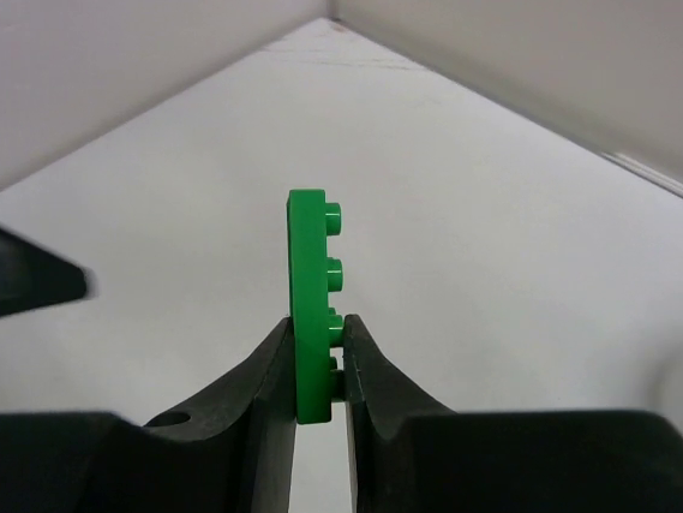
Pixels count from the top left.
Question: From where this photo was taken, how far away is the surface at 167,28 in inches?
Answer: 26.2 in

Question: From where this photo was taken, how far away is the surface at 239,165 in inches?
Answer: 23.4 in

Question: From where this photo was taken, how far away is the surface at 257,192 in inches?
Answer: 22.1 in

